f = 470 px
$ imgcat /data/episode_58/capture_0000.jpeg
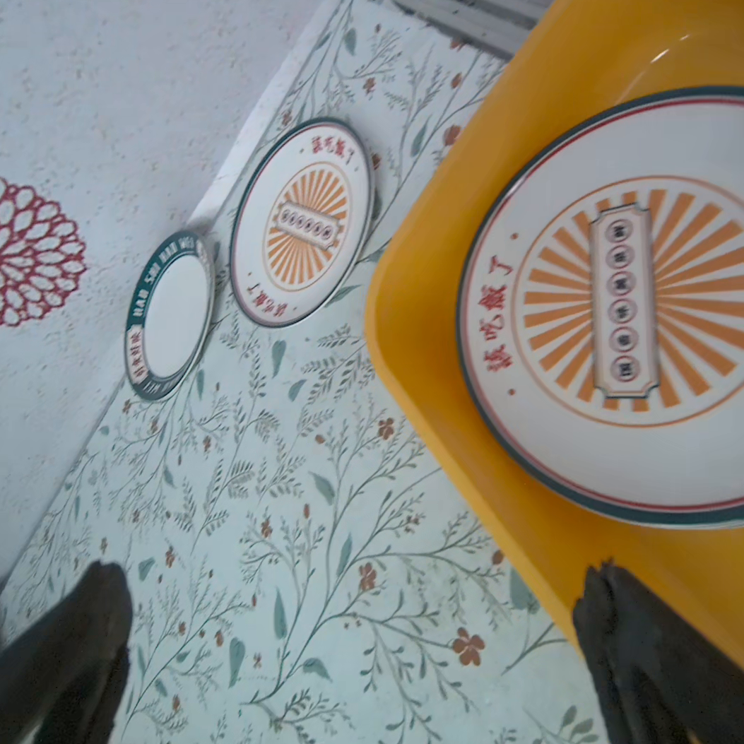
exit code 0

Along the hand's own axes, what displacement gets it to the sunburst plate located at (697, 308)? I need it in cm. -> 14.7 cm right, 0.0 cm up and 12.4 cm forward
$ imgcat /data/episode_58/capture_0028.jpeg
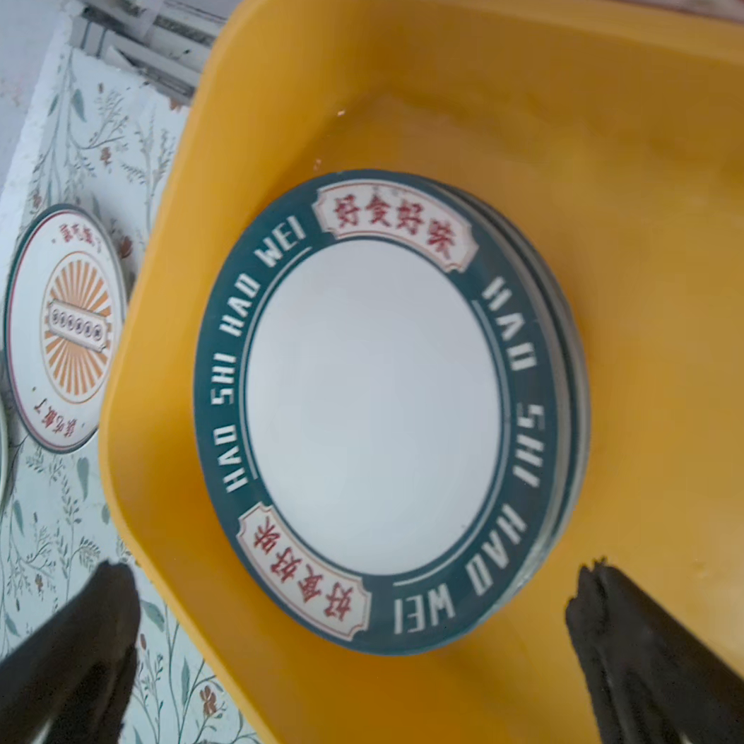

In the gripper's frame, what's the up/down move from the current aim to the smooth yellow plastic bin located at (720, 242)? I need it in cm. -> 3.8 cm up
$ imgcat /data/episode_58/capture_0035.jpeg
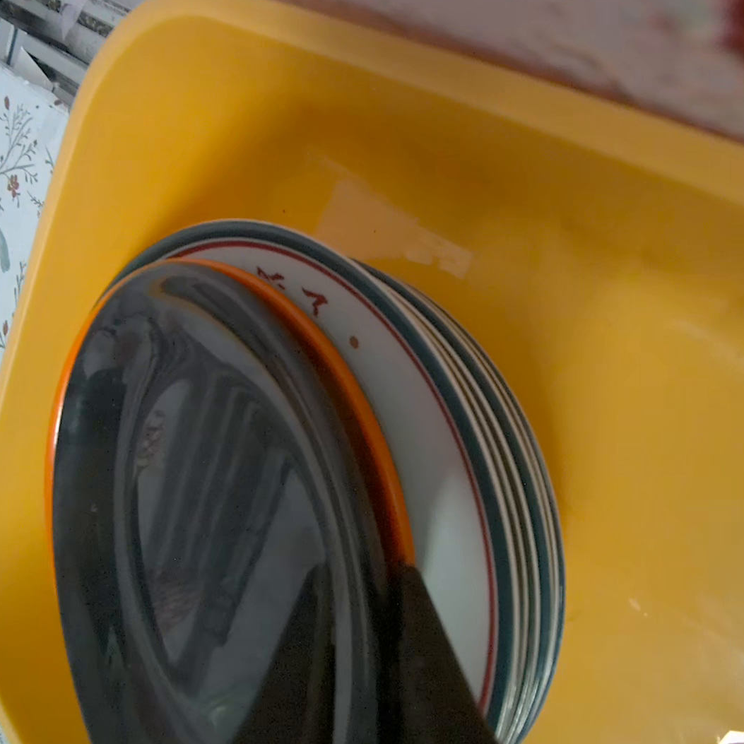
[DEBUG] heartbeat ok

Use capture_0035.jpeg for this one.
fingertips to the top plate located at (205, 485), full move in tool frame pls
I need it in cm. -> 3.9 cm left, 0.1 cm up and 2.8 cm forward
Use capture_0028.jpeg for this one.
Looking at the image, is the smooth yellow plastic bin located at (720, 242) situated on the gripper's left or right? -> right
